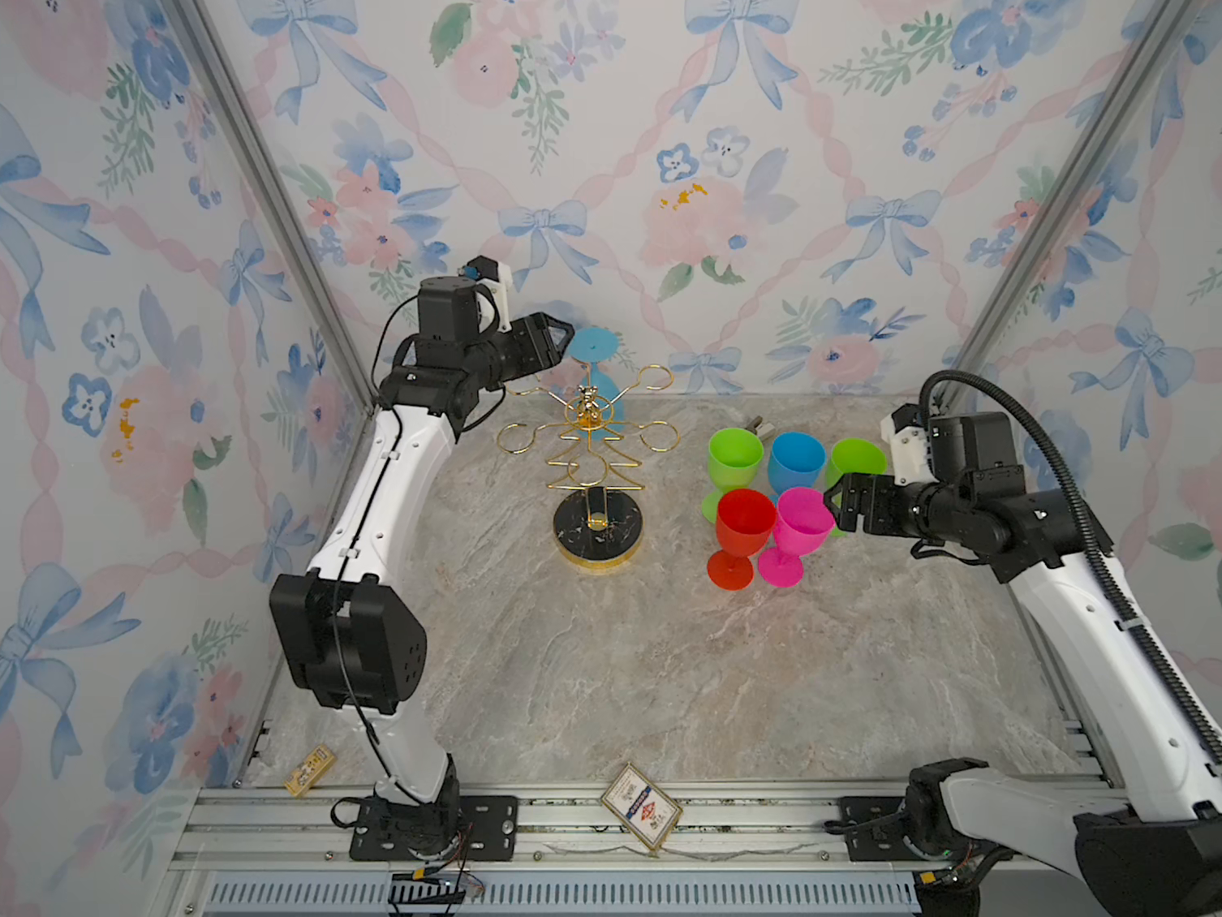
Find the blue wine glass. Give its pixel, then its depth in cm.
(795, 459), 93.0 cm
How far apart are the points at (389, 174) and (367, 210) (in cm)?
7.6
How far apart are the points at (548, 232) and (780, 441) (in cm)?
50.7
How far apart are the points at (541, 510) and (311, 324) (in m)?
0.524
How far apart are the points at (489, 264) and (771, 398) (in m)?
0.709
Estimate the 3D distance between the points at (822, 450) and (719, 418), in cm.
30.3
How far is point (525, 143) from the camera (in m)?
0.886
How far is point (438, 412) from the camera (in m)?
0.569
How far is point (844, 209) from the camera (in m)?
0.967
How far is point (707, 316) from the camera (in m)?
1.125
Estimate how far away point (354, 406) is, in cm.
124.4
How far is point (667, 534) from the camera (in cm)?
103.8
